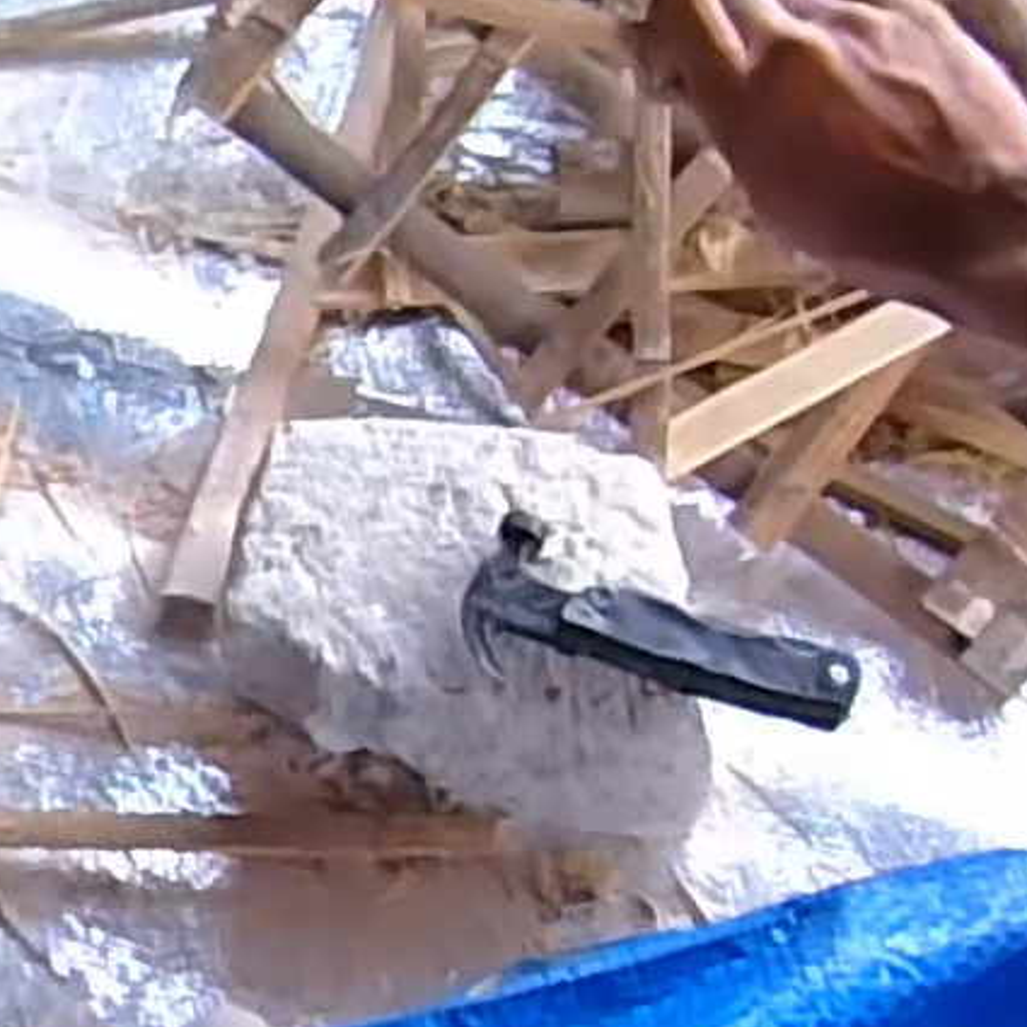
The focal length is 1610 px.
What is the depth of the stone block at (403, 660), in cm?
71.0
